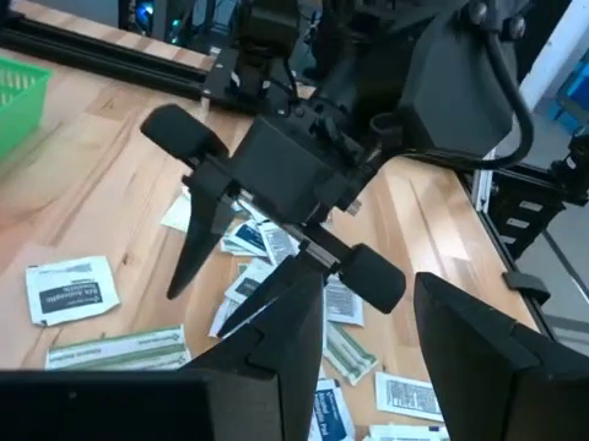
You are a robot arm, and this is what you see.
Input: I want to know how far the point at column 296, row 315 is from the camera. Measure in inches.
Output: 3.1 inches
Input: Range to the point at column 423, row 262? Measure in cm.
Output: 44.1 centimetres
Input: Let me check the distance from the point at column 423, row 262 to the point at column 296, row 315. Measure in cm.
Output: 39.4 centimetres
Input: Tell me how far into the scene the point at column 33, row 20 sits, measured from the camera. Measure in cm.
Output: 60.5 centimetres
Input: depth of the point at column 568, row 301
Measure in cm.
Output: 181.6 centimetres
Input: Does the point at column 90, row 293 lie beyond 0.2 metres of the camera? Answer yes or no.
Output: yes
